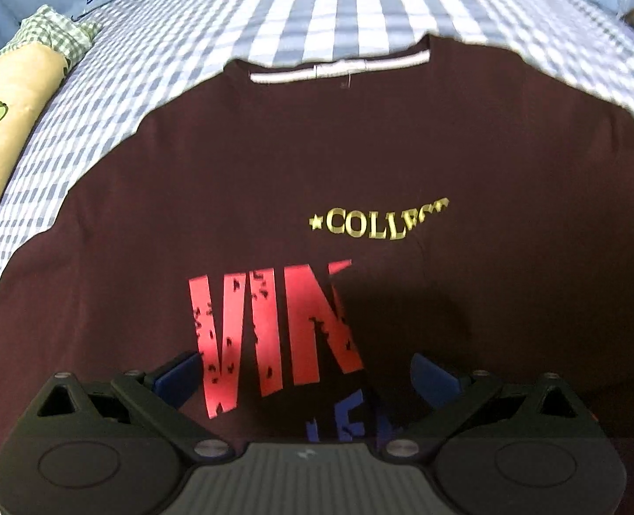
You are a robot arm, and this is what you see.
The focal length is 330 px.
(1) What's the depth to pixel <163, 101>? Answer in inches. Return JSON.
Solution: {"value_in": 12.3}
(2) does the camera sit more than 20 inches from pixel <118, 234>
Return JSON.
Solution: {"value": false}
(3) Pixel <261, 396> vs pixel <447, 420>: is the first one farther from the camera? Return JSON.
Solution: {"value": true}
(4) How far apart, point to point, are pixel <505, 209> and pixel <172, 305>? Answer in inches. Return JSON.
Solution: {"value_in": 8.8}
